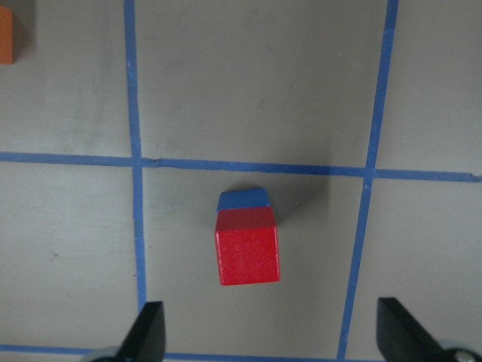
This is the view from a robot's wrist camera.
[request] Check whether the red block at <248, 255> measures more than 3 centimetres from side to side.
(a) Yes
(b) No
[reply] a
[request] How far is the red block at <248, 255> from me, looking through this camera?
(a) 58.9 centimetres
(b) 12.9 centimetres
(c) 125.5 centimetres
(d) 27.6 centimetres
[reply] d
